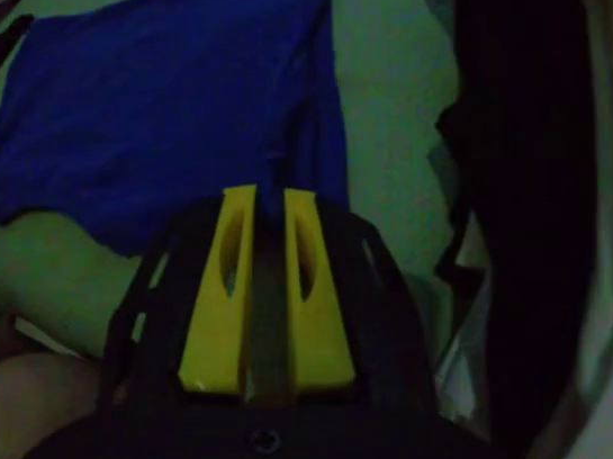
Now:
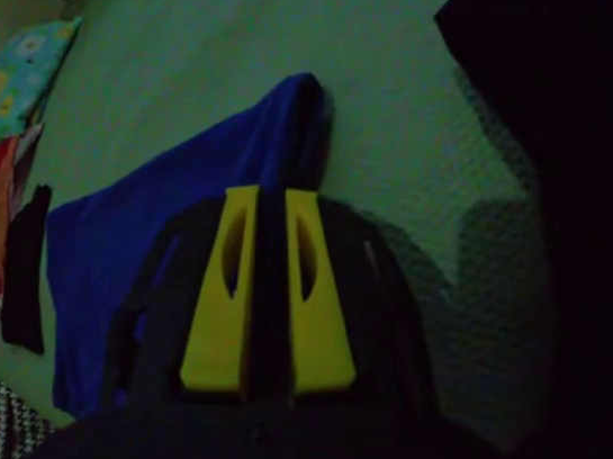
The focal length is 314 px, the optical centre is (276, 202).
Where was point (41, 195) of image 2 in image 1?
[19, 24]
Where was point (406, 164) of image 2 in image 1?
[371, 12]
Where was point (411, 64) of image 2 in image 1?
out of view
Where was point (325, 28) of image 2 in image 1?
out of view
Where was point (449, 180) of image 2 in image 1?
[397, 23]
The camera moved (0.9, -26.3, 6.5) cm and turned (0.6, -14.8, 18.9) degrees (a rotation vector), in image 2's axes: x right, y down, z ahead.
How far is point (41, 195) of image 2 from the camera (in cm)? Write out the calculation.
In image 1: (19, 24)
Lens distortion: too large to triangulate
Depth ≈ 80.3 cm
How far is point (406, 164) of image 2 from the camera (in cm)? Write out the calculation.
In image 1: (371, 12)
Lens distortion: too large to triangulate
Depth ≈ 27.7 cm
